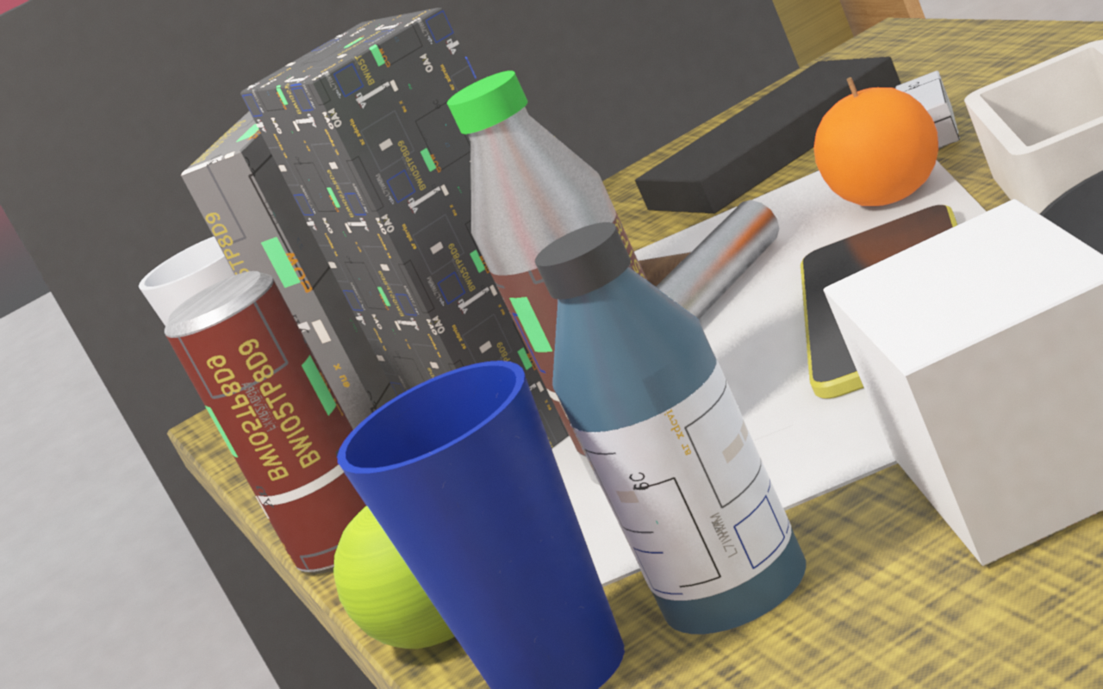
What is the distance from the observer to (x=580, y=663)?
2.109 feet

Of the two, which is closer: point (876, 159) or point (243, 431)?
point (243, 431)

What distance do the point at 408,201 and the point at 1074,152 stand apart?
0.961 ft

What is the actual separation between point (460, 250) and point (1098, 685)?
376 mm

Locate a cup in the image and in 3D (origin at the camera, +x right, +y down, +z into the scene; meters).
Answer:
(488, 526), at (-0.021, 0.061, 0.614)

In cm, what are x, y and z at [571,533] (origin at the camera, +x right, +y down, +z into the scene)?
(0.7, 6.5, 63.8)

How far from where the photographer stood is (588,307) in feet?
2.027

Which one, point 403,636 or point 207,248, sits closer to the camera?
point 403,636

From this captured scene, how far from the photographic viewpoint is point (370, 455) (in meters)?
0.652

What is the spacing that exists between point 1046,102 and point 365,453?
0.435 m

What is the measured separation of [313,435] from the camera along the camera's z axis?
0.816 metres

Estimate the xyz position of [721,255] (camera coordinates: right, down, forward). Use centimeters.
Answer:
(8.5, -4.5, 92.7)

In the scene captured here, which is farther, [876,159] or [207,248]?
[207,248]

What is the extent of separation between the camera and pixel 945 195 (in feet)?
3.044

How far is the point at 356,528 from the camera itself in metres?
0.716

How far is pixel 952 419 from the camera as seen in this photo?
59.2cm

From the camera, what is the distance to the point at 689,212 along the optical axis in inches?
42.60

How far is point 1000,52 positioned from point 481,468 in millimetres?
614
